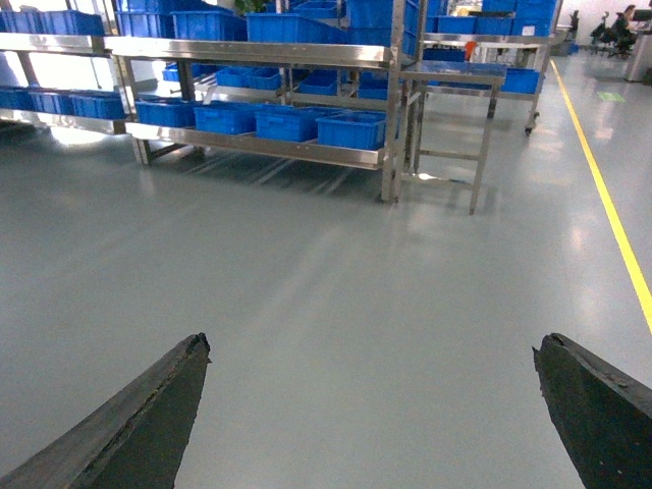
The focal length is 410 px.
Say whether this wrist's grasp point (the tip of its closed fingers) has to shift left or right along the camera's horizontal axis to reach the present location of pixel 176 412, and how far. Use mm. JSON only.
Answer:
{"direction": "left", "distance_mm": 41}

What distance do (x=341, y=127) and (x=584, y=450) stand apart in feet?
7.83

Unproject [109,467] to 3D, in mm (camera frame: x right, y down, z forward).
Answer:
(-35, 33, 63)

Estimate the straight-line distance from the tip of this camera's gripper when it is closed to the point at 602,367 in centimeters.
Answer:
5.0

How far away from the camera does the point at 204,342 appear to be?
10.6 centimetres

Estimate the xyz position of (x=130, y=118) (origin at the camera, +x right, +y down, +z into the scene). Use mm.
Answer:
(-1457, -964, 2925)

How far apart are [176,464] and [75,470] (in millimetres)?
30

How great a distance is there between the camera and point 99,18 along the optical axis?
2.73m

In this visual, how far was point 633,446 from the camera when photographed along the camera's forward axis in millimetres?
72

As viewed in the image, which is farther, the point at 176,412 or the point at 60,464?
the point at 176,412

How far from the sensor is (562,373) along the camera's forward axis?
0.294 ft

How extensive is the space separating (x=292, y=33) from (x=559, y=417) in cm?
251.1

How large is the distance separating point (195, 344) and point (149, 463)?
0.084 feet

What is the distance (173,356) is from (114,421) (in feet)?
0.06

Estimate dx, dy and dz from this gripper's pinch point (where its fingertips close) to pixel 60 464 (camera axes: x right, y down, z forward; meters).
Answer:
(-0.050, 0.009, -0.040)

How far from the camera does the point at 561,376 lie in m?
0.09

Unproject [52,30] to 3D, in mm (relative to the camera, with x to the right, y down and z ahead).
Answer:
(-1904, -1508, 2763)

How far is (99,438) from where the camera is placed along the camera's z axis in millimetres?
66

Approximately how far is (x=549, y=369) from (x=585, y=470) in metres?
0.02

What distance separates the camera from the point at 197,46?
2447 millimetres

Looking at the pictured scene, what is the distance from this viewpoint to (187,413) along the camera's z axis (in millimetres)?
89

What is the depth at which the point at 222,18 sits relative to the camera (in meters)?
2.34
